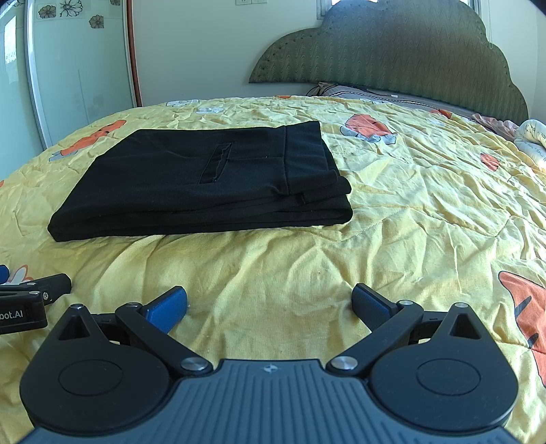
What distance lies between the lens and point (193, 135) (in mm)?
297

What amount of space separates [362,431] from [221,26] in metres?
1.59

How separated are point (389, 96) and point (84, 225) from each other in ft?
4.43

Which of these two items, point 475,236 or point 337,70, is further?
point 337,70

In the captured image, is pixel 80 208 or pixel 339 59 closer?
pixel 80 208

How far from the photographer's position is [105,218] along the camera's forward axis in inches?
7.08

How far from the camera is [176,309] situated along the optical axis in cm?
12.3

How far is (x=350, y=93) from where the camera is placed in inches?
37.37

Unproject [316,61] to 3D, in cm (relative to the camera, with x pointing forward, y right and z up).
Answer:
(115.1, 24.7, 90.5)

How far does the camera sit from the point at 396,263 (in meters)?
0.16

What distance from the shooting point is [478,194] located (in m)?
0.23

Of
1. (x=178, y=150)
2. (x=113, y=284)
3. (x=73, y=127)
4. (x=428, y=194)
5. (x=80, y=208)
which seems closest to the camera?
(x=113, y=284)

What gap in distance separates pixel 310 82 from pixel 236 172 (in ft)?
4.22

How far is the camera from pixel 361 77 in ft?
3.85

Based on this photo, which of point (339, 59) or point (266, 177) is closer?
point (266, 177)

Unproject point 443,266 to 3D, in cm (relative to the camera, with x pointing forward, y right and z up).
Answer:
(15.7, 12.9, -2.8)

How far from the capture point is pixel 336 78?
3.929 feet

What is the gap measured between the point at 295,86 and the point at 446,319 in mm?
1458

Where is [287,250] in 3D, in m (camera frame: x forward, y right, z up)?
(0.178, 0.012, -0.015)

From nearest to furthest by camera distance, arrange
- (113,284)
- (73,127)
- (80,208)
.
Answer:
(113,284) → (80,208) → (73,127)

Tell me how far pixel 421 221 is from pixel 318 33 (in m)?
1.34

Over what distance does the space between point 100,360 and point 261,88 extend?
4.910 feet

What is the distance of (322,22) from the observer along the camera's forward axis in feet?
3.33
